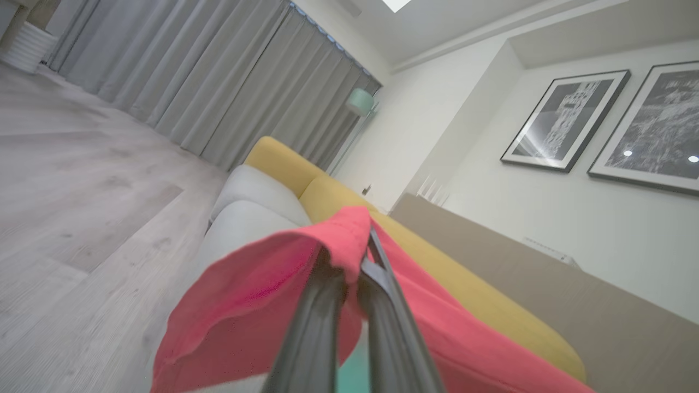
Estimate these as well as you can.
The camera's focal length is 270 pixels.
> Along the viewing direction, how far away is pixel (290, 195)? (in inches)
89.2 in
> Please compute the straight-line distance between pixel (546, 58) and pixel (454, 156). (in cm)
83.8 cm
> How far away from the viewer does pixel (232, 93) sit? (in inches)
116.3 in
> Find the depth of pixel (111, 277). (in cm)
82.8 cm
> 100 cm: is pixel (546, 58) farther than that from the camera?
yes
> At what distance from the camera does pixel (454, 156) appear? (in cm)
187.0 cm
